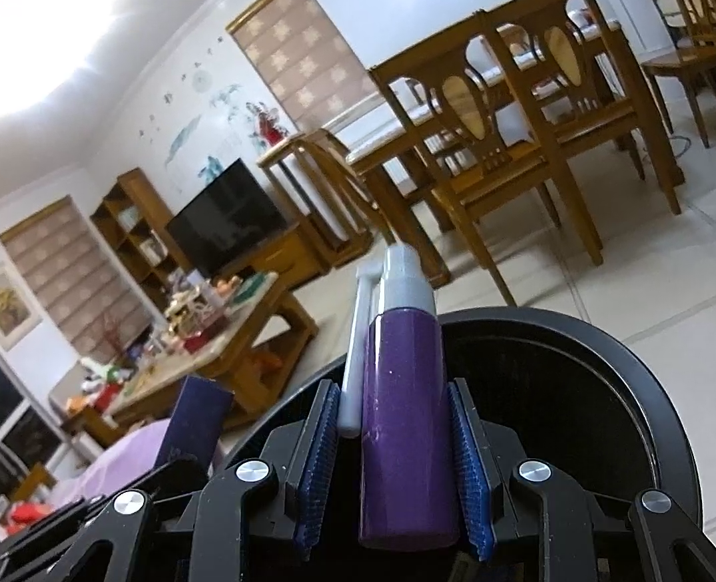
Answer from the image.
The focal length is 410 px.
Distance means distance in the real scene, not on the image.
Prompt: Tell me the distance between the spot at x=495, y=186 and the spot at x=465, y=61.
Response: about 0.451 m

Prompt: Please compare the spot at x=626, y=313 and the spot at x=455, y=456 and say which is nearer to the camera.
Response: the spot at x=455, y=456

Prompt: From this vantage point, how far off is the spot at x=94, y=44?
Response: about 2.422 m

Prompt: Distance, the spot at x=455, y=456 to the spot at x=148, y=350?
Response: about 2.935 m

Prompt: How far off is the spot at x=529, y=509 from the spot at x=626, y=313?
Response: about 1.314 m

